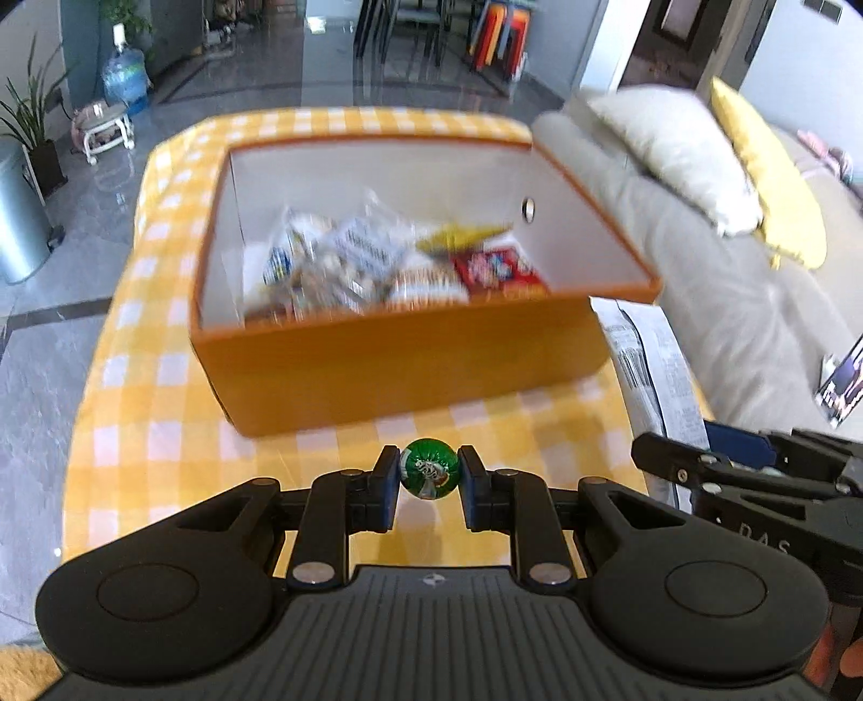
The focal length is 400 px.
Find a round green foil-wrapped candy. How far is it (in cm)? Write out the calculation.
Pixel: (430, 468)
Edges: (427, 438), (431, 500)
Span in pixels = √((431 − 427)² + (500 − 438)²) = 62 px
Physical span ≈ 2.2 cm
Depth = focal length × physical span ÷ span in pixels = 400 × 2.2 ÷ 62 = 14.2 cm
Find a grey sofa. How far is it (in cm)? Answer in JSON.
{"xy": [727, 323], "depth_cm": 49.1}
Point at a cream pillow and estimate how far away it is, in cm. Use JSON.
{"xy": [673, 151], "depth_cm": 60.9}
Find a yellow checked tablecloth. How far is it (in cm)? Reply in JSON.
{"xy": [151, 421], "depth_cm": 24.3}
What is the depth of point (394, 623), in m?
0.050
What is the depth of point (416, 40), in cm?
271.4
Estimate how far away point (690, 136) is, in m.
0.608
